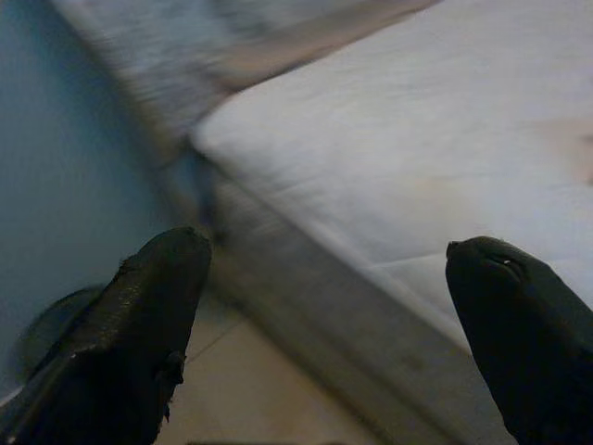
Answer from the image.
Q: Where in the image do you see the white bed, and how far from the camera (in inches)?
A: (409, 157), 18.2 inches
